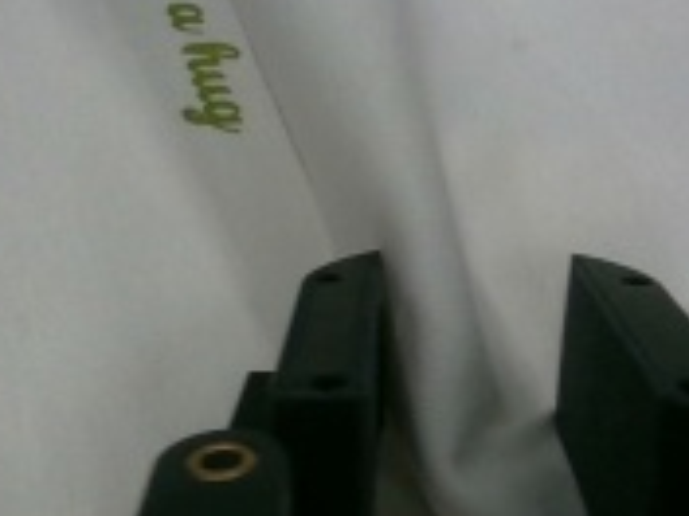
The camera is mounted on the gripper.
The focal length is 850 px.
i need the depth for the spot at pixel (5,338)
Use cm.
11.2

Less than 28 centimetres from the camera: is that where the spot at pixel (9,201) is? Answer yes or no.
Yes

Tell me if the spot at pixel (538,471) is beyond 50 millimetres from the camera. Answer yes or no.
Yes

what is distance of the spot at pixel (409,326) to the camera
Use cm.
9.7

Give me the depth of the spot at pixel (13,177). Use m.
0.124

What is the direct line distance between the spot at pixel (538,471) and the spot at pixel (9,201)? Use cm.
8.1

